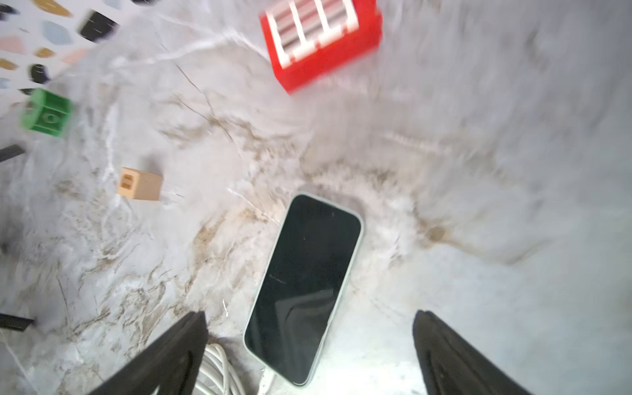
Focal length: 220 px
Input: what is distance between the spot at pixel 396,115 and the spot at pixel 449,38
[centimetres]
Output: That's roughly 7.4 centimetres.
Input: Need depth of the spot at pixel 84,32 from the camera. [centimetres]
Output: Roughly 34.1 centimetres from the viewpoint.
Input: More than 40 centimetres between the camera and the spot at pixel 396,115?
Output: No.
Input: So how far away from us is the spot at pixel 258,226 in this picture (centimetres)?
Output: The spot at pixel 258,226 sits about 22.9 centimetres away.
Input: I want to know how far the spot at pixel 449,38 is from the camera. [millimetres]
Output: The spot at pixel 449,38 sits about 192 millimetres away.
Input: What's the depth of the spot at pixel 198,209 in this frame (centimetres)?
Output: It's roughly 25.5 centimetres from the lens.
